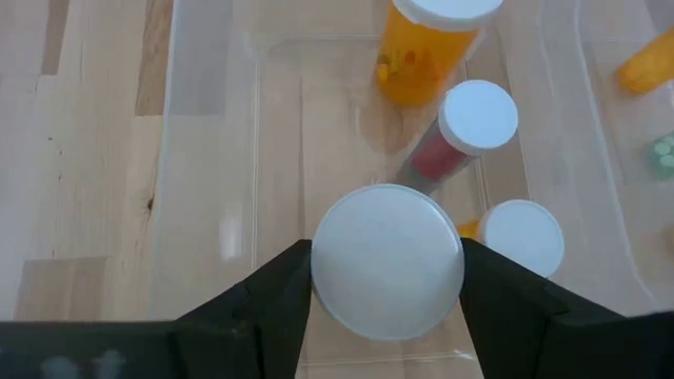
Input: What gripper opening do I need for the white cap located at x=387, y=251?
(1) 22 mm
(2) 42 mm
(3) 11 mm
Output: 2
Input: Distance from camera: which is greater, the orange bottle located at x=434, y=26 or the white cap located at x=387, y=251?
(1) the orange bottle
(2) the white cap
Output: 1
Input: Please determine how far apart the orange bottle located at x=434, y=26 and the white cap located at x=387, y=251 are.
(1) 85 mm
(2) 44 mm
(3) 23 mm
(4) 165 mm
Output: 1
